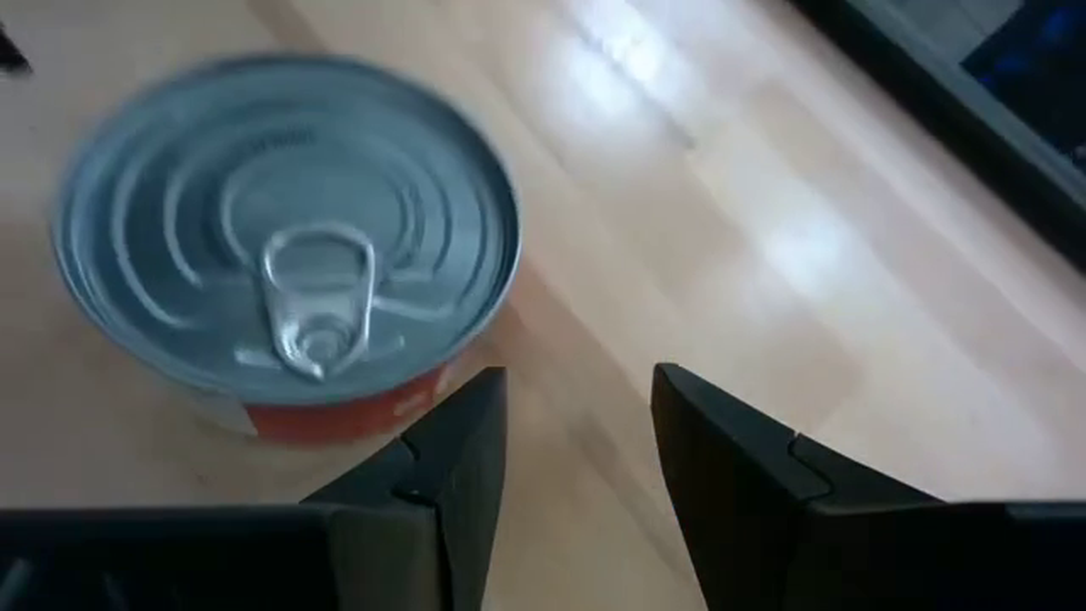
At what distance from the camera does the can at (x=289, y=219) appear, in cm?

approx. 11.1 cm

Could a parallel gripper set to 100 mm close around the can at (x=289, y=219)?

yep

